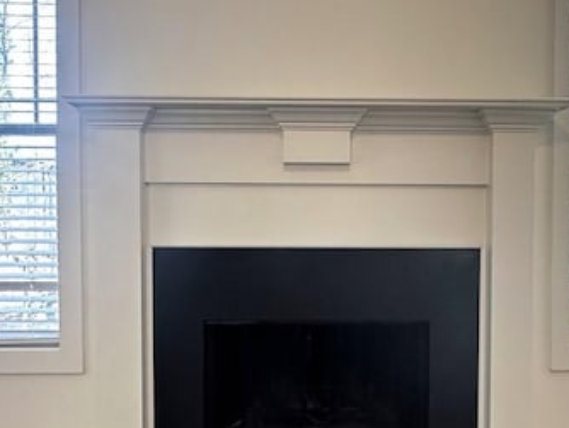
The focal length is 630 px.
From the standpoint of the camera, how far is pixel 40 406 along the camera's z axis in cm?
246

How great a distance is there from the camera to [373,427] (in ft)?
8.03

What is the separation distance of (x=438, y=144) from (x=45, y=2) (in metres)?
1.60

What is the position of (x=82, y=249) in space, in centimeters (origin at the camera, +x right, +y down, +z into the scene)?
(-77, 14, 247)

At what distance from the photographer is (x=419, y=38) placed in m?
2.42

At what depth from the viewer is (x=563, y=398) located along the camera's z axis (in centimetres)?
238

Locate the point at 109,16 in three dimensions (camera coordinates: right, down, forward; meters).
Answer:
(-0.65, -0.73, 2.47)

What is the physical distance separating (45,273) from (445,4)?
1.85m

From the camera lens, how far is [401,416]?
2454mm

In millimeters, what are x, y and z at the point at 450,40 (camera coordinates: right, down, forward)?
(634, -656, 2419)

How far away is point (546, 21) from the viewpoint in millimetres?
2413

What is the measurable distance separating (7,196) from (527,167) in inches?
78.4

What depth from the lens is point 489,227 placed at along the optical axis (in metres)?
2.36

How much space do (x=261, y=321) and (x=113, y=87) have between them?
104 cm

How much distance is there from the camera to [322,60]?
2.43 meters

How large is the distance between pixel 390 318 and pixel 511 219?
59 cm

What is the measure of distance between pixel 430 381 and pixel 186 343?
944 millimetres

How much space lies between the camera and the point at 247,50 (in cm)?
244
